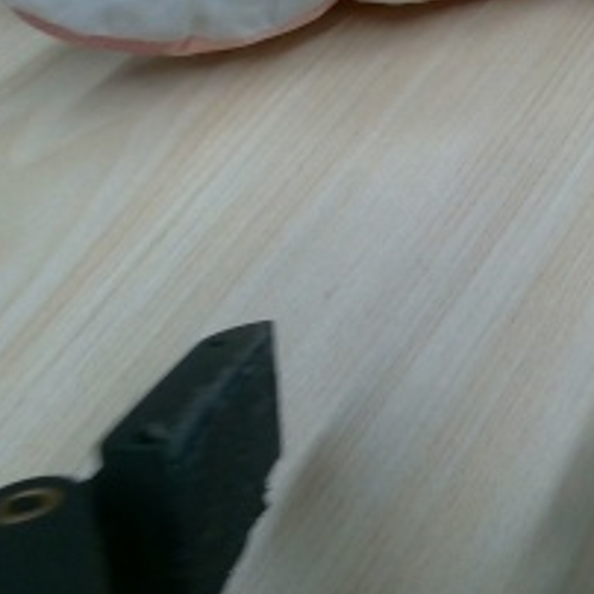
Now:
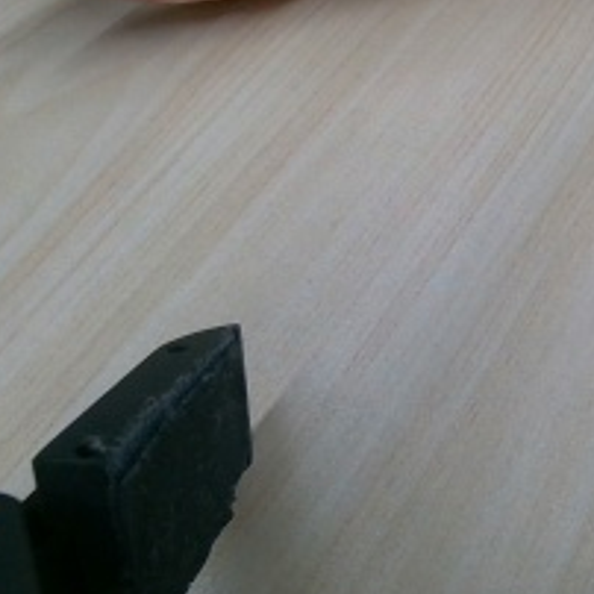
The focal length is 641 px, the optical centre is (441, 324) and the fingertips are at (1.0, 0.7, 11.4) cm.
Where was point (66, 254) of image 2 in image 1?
[70, 318]
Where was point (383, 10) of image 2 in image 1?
[384, 61]
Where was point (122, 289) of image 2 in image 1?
[122, 357]
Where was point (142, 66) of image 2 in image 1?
[144, 116]
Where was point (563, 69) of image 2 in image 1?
[558, 132]
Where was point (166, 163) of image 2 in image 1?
[167, 223]
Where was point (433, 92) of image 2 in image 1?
[429, 155]
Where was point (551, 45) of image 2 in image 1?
[548, 105]
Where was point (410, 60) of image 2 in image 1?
[408, 118]
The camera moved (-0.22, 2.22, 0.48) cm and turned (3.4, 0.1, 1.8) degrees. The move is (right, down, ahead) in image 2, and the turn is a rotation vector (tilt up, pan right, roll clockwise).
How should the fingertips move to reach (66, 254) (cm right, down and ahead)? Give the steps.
Match in image 1: (70, 318)
Lens distortion: small
With the camera's turn undone = (70, 318) rotated by (-3.4, -0.1, -1.8) degrees = (68, 368)
Shift in y = 368 − 254 = 114 px
Pixels from centre = 368 − 324 = 44 px
Depth = (focal length × move down − pixels from centre × move ahead) ÷ shift = (641 × 2.22 − 44 × 0.48) ÷ 114 = (1423.02 − 21.12) ÷ 114 = 1401.9 ÷ 114 = 12.3 cm
Right of the camera = (x − centre x) × depth ÷ focal length = (66 − 441) × 12.3 ÷ 641 = -7.2 cm
Down from the camera = (y − centre y) × depth ÷ focal length = (254 − 324) × 12.3 ÷ 641 = -1.3 cm
Offset = (right, down, depth) − fingertips = (-7.2, -1.3, 12.3) − (1.0, 0.7, 11.4) = (-8.2, -2.0, 0.9) cm
Between the fingers? no
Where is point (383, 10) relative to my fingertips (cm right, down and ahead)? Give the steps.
Match in image 1: (384, 61)
Lens distortion: small
With the camera's turn undone = (384, 61) rotated by (-3.4, -0.1, -1.8) degrees = (377, 106)
Shift in y = 106 − 10 = 96 px
Pixels from centre = 106 − 324 = -218 px
Depth = (focal length × move down − pixels from centre × move ahead) ÷ shift = (641 × 2.22 − (-218) × 0.48) ÷ 96 = (1423.02 − (-104.64)) ÷ 96 = 1527.66 ÷ 96 = 15.9 cm
Right of the camera = (x − centre x) × depth ÷ focal length = (383 − 441) × 15.9 ÷ 641 = -1.4 cm
Down from the camera = (y − centre y) × depth ÷ focal length = (10 − 324) × 15.9 ÷ 641 = -7.8 cm
Offset = (right, down, depth) − fingertips = (-1.4, -7.8, 15.9) − (1.0, 0.7, 11.4) = (-2.4, -8.5, 4.5) cm
Between the fingers? no
